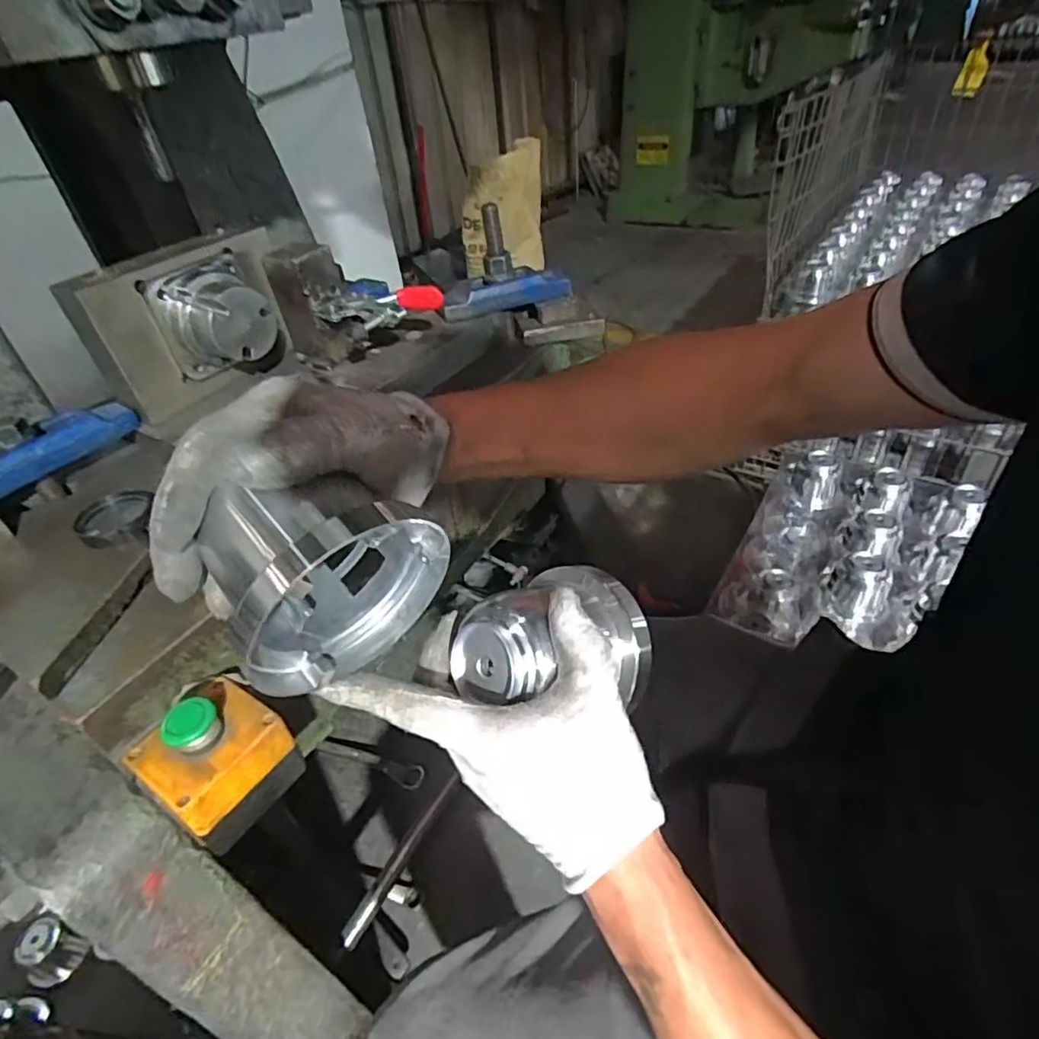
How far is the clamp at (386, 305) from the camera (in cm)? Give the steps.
Edges: (316, 314), (444, 303)
Actual size ≈ 12.5 cm
Size in the image = √((444 - 316)² + (314 - 303)²) = 128 px
Focal length ≈ 600 px
Distance = focal length · actual size / size in the image = 600 · 12.5 / 128 = 58.6 cm
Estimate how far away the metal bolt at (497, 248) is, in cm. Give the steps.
Edges: (492, 202), (498, 282)
Actual size ≈ 9.2 cm
Size in the image = √((498 - 492)² + (282 - 202)²) = 80 px
Distance = focal length · actual size / size in the image = 600 · 9.2 / 80 = 69.0 cm
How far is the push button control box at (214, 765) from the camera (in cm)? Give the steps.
Edges: (269, 704), (164, 812)
Actual size ≈ 10.3 cm
Size in the image = √((269 - 164)² + (812 - 704)²) = 151 px
Distance = focal length · actual size / size in the image = 600 · 10.3 / 151 = 40.9 cm
